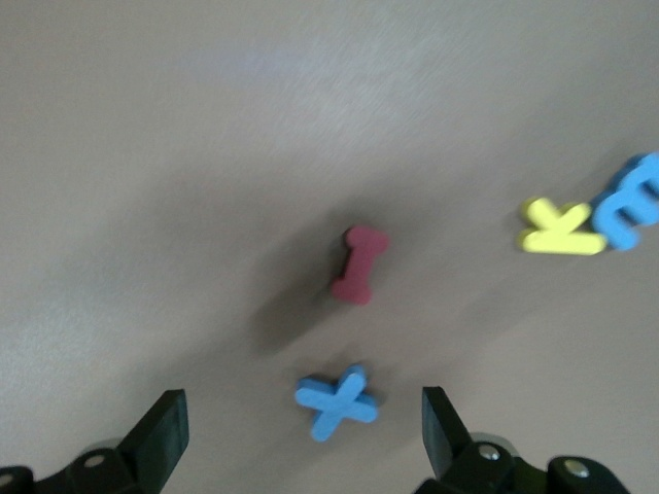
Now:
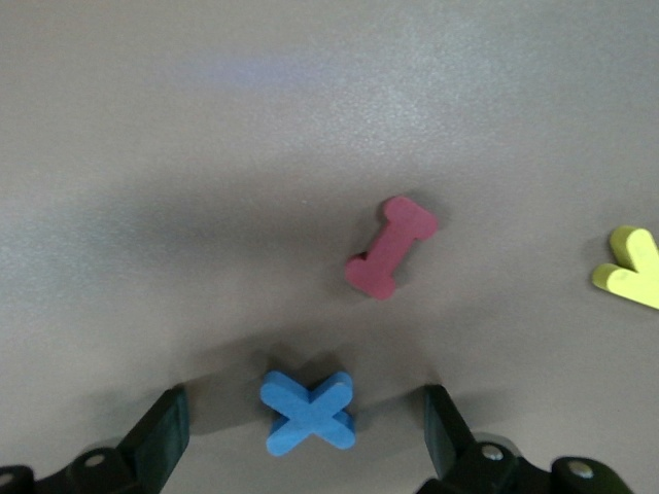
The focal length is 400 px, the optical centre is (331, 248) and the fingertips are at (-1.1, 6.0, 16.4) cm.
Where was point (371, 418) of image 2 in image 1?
[384, 393]
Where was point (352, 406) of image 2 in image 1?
[367, 387]
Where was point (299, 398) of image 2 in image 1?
[325, 393]
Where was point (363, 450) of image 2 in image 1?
[385, 419]
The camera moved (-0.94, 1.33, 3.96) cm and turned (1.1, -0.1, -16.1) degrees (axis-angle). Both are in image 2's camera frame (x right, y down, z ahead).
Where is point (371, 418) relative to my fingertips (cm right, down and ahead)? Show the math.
Same point in image 1: (384, 393)
Lens distortion: small
With the camera's turn undone = (384, 393) rotated by (-1.1, 0.1, 16.1) degrees = (341, 411)
Shift in x = 341 - 371 = -30 px
Pixels from centre = 341 - 331 = 10 px
Depth = (focal length * move right - pixels from centre * move ahead) / shift = (400 * (-0.94) - 10 * 3.96) / (-30) = (-376 - 39.6) / (-30) = -415.6 / (-30) = 13.9 cm
Right of the camera = (x - centre x) * depth / focal length = (371 - 331) * 13.9 / 400 = 1.4 cm
Down from the camera = (y - centre y) * depth / focal length = (418 - 248) * 13.9 / 400 = 5.9 cm
Offset = (right, down, depth) - fingertips = (1.4, 5.9, 13.9) - (-1.1, 6.0, 16.4) = (2.5, -0.1, -2.5) cm
Between the fingers? maybe
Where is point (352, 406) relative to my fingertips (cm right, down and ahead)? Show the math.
Same point in image 1: (367, 387)
Lens distortion: small
With the camera's turn undone = (367, 387) rotated by (-1.1, 0.1, 16.1) degrees = (327, 400)
Shift in x = 327 - 352 = -25 px
Pixels from centre = 327 - 331 = -4 px
Depth = (focal length * move right - pixels from centre * move ahead) / shift = (400 * (-0.94) - (-4) * 3.96) / (-25) = (-376 - (-15.84)) / (-25) = -360.16 / (-25) = 14.4 cm
Right of the camera = (x - centre x) * depth / focal length = (352 - 331) * 14.4 / 400 = 0.8 cm
Down from the camera = (y - centre y) * depth / focal length = (406 - 248) * 14.4 / 400 = 5.7 cm
Offset = (right, down, depth) - fingertips = (0.8, 5.7, 14.4) - (-1.1, 6.0, 16.4) = (1.9, -0.3, -2.0) cm
Between the fingers? yes
